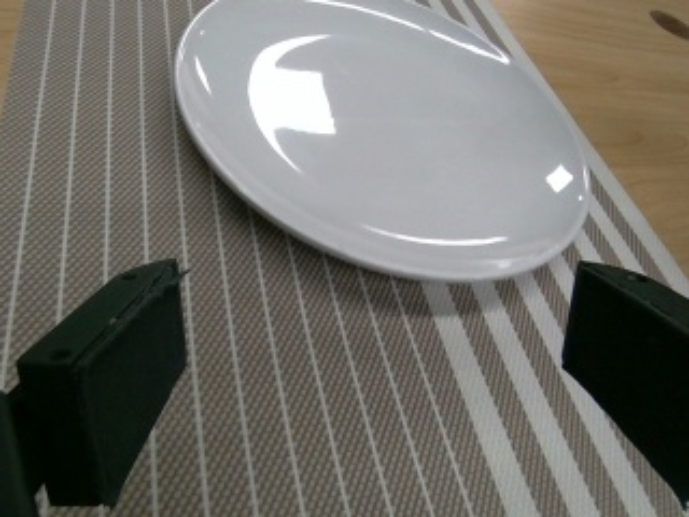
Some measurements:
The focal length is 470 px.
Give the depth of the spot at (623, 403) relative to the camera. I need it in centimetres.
roughly 8.0 cm
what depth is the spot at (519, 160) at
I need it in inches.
roughly 9.5 in
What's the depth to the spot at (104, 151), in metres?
roughly 0.176 m
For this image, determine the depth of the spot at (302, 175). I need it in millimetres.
roughly 195 mm
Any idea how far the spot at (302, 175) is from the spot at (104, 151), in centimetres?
roughly 7.7 cm
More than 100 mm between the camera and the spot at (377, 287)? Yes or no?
yes
